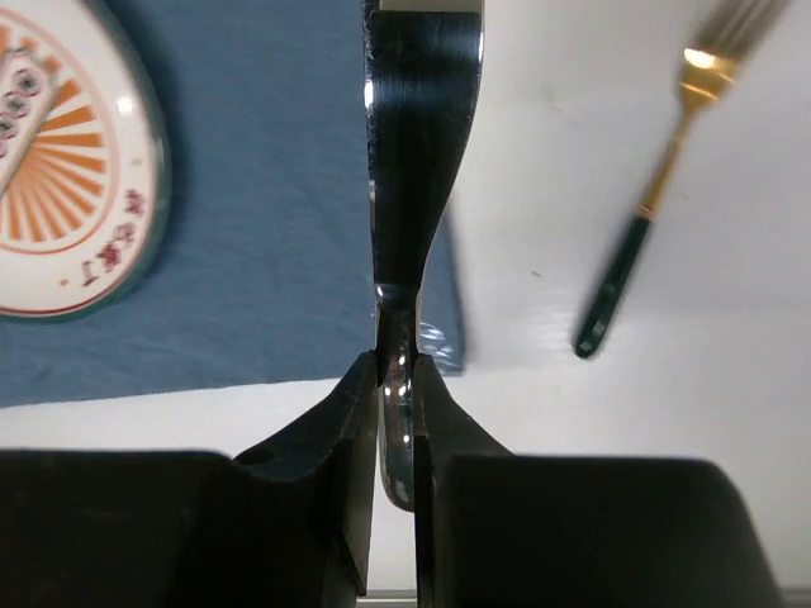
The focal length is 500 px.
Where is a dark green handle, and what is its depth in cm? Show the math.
Position in the image: (596, 326)
Opposite edges: (581, 357), (642, 218)
Size in the image = √((642 - 581)² + (357 - 218)²) = 152 px
Physical size ≈ 8.2 cm
Depth = focal length · physical size / size in the image = 500 · 8.2 / 152 = 27.0 cm
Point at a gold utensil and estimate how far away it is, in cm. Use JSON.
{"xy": [739, 24], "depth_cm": 21.3}
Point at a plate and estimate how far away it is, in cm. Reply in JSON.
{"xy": [83, 139], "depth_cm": 25.2}
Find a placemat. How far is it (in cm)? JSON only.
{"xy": [255, 297], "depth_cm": 27.8}
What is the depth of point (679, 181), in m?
0.24
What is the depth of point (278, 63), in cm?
23.1
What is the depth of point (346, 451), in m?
0.08
